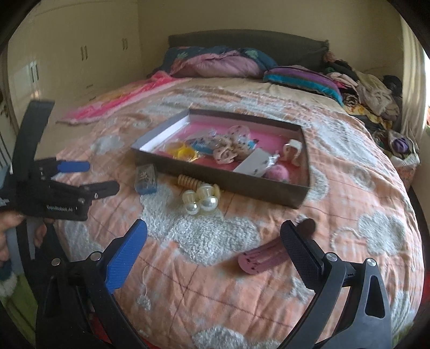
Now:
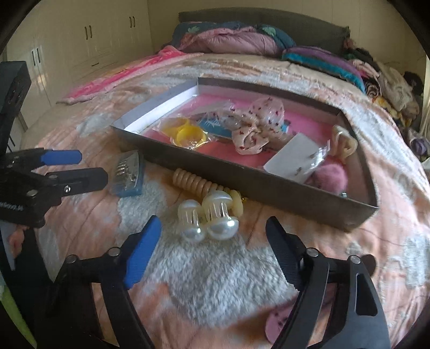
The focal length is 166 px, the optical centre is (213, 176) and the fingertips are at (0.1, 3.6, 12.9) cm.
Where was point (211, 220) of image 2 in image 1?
[202, 198]
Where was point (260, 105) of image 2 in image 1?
[233, 131]
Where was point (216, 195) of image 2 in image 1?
[204, 185]
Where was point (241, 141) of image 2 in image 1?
[219, 156]
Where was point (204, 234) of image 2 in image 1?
[198, 209]
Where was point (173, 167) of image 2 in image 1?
[176, 174]
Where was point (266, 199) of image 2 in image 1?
[237, 190]
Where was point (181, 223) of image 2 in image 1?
[184, 204]
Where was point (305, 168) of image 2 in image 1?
[260, 169]
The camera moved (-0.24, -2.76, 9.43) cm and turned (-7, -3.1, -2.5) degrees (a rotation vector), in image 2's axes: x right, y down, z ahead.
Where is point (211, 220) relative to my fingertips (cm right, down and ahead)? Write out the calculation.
In image 1: (202, 198)
Lens distortion: small
With the camera's turn undone = (202, 198) rotated by (7, 3.1, 2.5) degrees = (211, 177)
Disparity in y = 177 - 220 = -43 px
Pixels from centre = 177 - 176 = 1 px
Depth = (focal length * move down - pixels from centre * move ahead) / disparity = (166 * (-2.76) - 1 * 9.43) / (-43) = (-458.16 - 9.43) / (-43) = -467.59 / (-43) = 10.9 cm
Right of the camera = (x - centre x) * depth / focal length = (211 - 213) * 10.9 / 166 = -0.1 cm
Down from the camera = (y - centre y) * depth / focal length = (220 - 176) * 10.9 / 166 = 2.9 cm
From the fingertips = (right, down, depth) - fingertips = (-0.1, 2.9, 10.9) - (0.1, 3.6, 12.9) = (-0.2, -0.7, -2.0) cm
If I closed now, would that point be between the fingertips? maybe
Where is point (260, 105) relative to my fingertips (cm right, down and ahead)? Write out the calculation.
In image 1: (233, 131)
Lens distortion: too large to triangulate
Depth: about 19.1 cm
Right of the camera: about 5.9 cm
Down from the camera: about -9.0 cm
From the fingertips = (right, down, depth) - fingertips = (5.9, -9.0, 19.1) - (0.1, 3.6, 12.9) = (5.8, -12.6, 6.2) cm
If I closed now, would that point be between the fingertips? no
